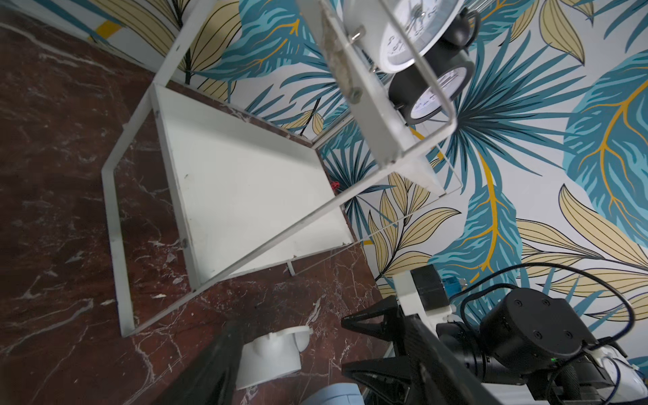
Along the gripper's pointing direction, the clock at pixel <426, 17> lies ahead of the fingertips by 6.1 in.
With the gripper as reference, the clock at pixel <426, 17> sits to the right.
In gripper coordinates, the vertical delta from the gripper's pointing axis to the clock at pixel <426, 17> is 5.0 in up.
